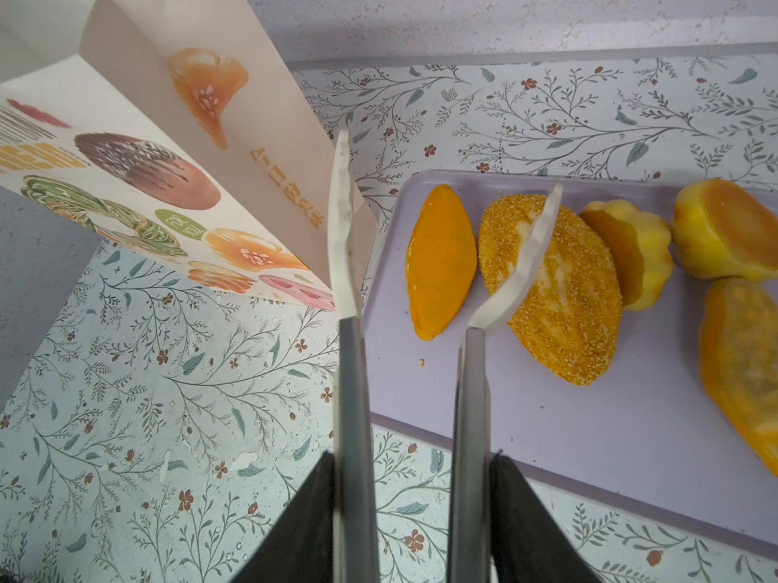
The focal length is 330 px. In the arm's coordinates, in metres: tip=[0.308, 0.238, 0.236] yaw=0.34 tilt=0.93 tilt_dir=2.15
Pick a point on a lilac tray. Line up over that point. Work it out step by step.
Lilac tray: at (631, 440)
Where the gripper would land: (487, 455)
Offset right in the image ≈ 0.114 m
Offset up in the image ≈ 0.011 m
Image right, in the arm's axes = (cos(yaw), sin(yaw)) = (cos(0.34), sin(0.34)) = (0.943, 0.333)
Image up, in the arm's axes = (-sin(yaw), cos(yaw)) = (-0.333, 0.943)
Move = offset right × image right + offset up × image up = 0.114 × (0.943, 0.333) + 0.011 × (-0.333, 0.943) = (0.104, 0.048) m
Goal = tip + move = (0.308, 0.238) + (0.104, 0.048) = (0.412, 0.286) m
Distance to move = √(0.104² + 0.048²) = 0.115 m
Lined up to begin with (within 0.02 m)? 0.115 ≥ 0.02, so no
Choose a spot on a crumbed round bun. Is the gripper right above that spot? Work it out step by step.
Crumbed round bun: at (565, 320)
Where the gripper would land: (487, 455)
Offset right in the image ≈ 0.072 m
Offset up in the image ≈ 0.088 m
Image right, in the arm's axes = (cos(yaw), sin(yaw)) = (cos(0.34), sin(0.34)) = (0.943, 0.333)
Image up, in the arm's axes = (-sin(yaw), cos(yaw)) = (-0.333, 0.943)
Move = offset right × image right + offset up × image up = 0.072 × (0.943, 0.333) + 0.088 × (-0.333, 0.943) = (0.039, 0.107) m
Goal = tip + move = (0.308, 0.238) + (0.039, 0.107) = (0.347, 0.345) m
Distance to move = √(0.039² + 0.107²) = 0.114 m
Lined up (within 0.02 m)? 0.114 ≥ 0.02, so no
